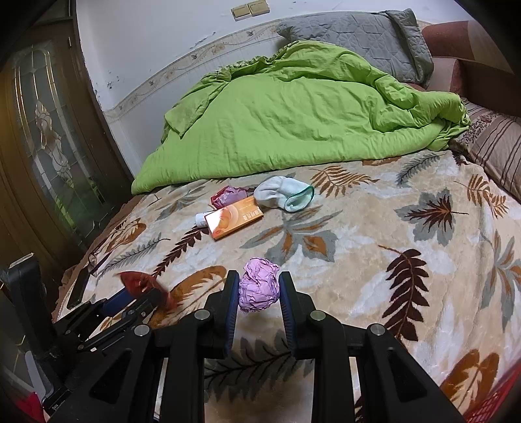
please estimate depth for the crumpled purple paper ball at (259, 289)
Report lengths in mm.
It's roughly 116 millimeters from the lens.
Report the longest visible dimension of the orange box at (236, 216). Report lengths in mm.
I'd put the orange box at (236, 216) at 98 millimeters.
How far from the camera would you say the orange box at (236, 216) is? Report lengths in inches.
The orange box at (236, 216) sits about 14.2 inches away.
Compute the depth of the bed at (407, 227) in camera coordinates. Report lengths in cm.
The bed at (407, 227) sits about 23.7 centimeters away.
